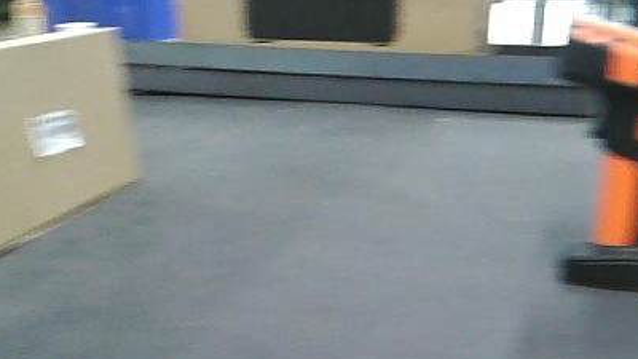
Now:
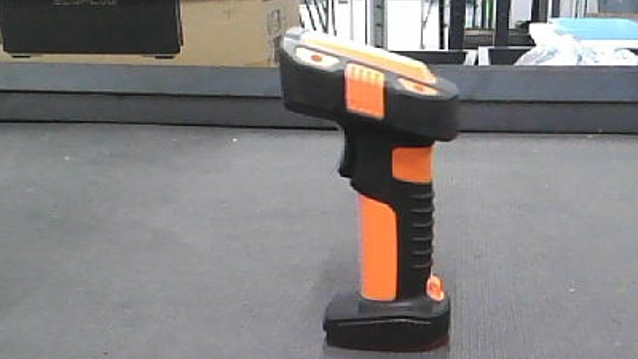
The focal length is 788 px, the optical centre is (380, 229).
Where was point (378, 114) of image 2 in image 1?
[636, 83]
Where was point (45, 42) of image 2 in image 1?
[281, 29]
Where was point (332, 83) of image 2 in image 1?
[601, 57]
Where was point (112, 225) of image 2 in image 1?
[356, 182]
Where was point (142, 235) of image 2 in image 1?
[383, 190]
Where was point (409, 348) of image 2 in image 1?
[634, 288]
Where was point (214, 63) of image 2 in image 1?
[425, 51]
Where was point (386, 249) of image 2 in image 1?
[622, 201]
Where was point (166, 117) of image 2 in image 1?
[380, 98]
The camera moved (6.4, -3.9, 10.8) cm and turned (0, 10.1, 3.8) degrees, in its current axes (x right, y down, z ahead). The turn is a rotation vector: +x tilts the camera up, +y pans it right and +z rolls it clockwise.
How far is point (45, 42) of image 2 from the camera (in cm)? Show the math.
Same point in image 1: (281, 29)
Lens distortion: small
With the camera's turn undone = (281, 29) rotated by (0, -10.1, -3.8) degrees = (121, 33)
Disparity in x = 121 - 45 = 76 px
Pixels from centre = 121 - 380 = -259 px
Depth = (focal length * move right - pixels from centre * move ahead) / disparity = (788 * 6.4 - (-259) * 10.8) / 76 = (5043.2 - (-2797.2)) / 76 = 7840.4 / 76 = 103.2 cm
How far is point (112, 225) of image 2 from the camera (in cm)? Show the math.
Same point in image 1: (356, 182)
Lens distortion: small
With the camera's turn undone = (356, 182) rotated by (0, -10.1, -3.8) degrees = (212, 187)
Disparity in x = 212 - 112 = 100 px
Pixels from centre = 212 - 380 = -168 px
Depth = (focal length * move right - pixels from centre * move ahead) / disparity = (788 * 6.4 - (-168) * 10.8) / 100 = (5043.2 - (-1814.4)) / 100 = 6857.6 / 100 = 68.6 cm
